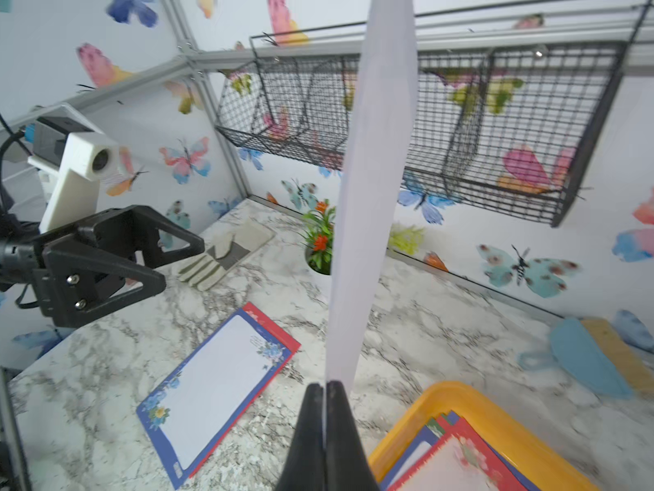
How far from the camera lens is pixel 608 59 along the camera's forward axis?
29.2 centimetres

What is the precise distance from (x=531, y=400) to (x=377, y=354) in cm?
22.8

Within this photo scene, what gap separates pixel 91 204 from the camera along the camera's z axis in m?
0.240

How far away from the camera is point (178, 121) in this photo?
0.740 m

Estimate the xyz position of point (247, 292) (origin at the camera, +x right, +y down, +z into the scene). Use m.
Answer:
(-0.188, 0.103, 0.637)

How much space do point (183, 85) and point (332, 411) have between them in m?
0.869

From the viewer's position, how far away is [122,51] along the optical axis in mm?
602

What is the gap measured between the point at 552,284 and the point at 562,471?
27.4 centimetres

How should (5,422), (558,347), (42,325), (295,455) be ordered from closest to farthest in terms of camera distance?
(295,455) → (558,347) → (5,422) → (42,325)

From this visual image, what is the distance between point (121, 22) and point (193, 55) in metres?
0.149

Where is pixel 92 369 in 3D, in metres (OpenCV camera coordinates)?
(-0.492, 0.242, 0.556)

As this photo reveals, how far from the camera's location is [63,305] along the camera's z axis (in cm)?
19.4

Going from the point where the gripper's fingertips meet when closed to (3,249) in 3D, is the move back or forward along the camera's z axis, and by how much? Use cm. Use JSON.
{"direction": "forward", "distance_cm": 11.7}

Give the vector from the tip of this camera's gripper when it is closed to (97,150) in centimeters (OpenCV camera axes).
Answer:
(-17.0, -11.7, 10.4)

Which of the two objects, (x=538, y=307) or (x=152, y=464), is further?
(x=538, y=307)

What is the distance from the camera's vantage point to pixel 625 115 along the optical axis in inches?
12.76

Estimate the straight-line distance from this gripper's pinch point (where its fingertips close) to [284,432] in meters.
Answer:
0.408

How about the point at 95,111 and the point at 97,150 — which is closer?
the point at 97,150

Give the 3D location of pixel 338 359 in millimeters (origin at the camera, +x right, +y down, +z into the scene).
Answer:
(4, 35, 91)

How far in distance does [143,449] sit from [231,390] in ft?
0.513

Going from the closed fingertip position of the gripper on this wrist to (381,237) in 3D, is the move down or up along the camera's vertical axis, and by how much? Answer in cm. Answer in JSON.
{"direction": "up", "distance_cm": 5.3}

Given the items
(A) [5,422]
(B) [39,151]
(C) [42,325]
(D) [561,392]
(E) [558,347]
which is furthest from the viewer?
(C) [42,325]

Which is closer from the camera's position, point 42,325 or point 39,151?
point 39,151

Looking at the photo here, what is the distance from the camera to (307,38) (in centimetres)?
48.8

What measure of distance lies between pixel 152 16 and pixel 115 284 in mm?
704

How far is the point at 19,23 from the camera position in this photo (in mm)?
481

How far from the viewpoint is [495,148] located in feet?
1.370
